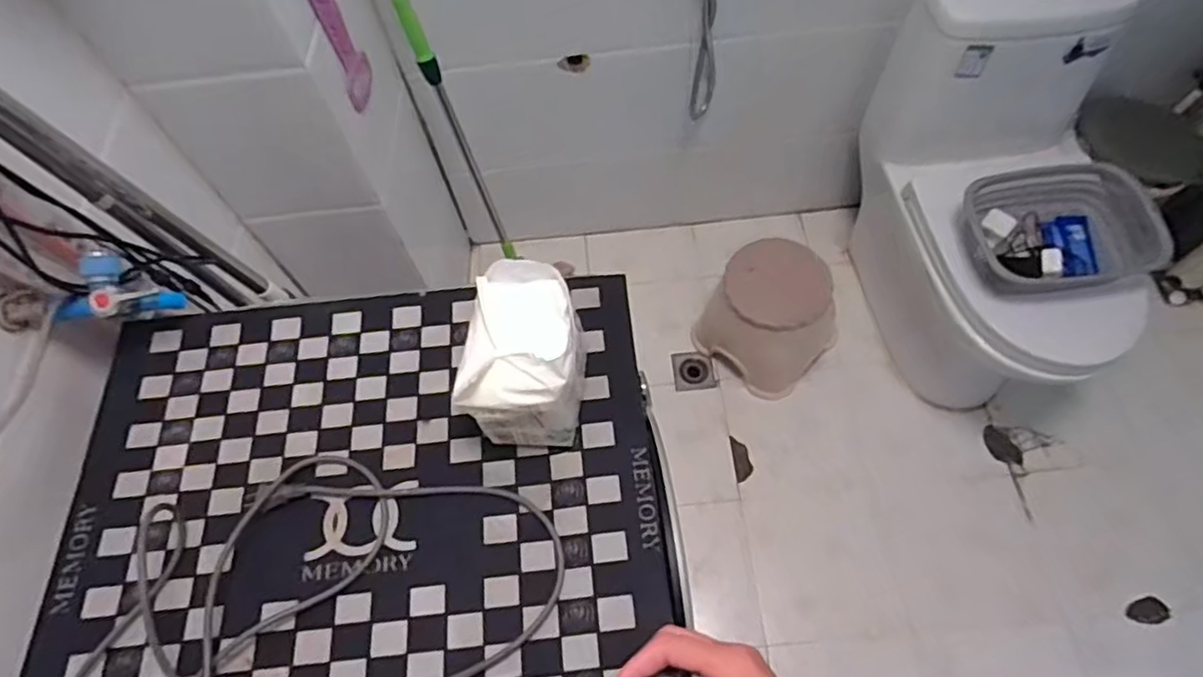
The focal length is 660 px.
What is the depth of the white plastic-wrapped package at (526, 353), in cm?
66.8
